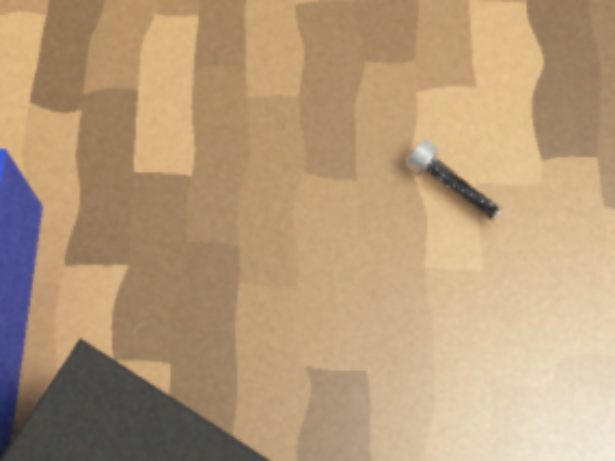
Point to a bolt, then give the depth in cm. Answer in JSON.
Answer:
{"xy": [449, 177], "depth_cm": 33.4}

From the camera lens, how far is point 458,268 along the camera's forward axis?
33.4cm

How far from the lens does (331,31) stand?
1.169 ft

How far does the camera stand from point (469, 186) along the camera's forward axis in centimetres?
33.4

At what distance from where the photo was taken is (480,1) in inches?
14.24
